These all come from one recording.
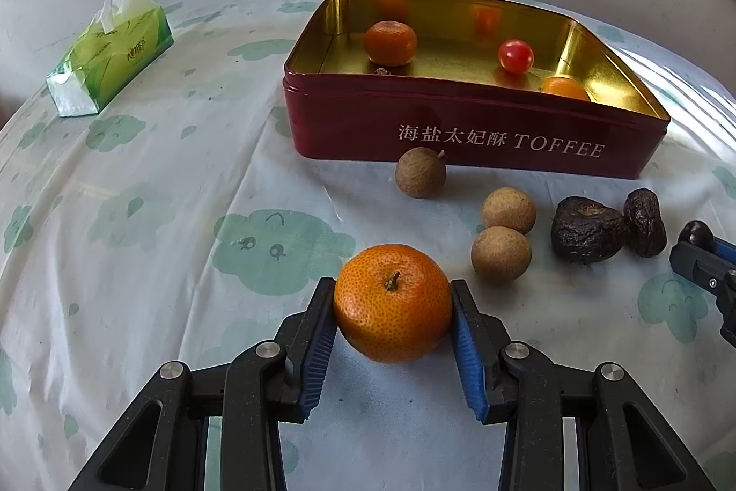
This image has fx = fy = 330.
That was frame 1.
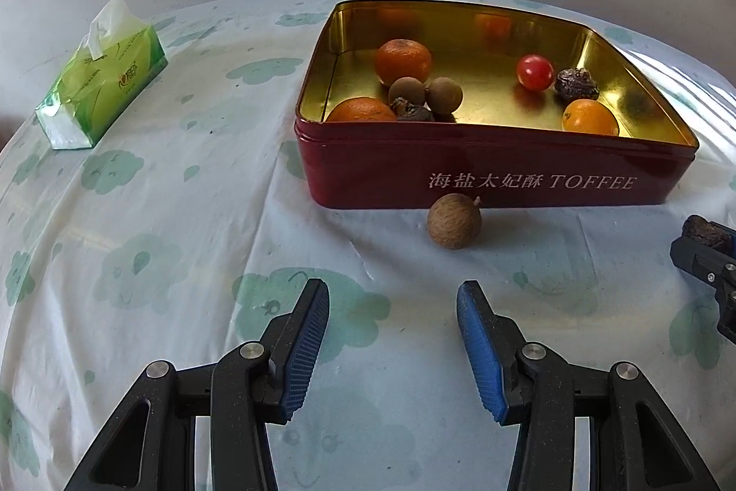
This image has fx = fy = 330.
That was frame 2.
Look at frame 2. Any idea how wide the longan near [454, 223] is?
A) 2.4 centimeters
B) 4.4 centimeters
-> A
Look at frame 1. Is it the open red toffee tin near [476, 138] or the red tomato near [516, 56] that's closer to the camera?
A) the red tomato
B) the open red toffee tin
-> B
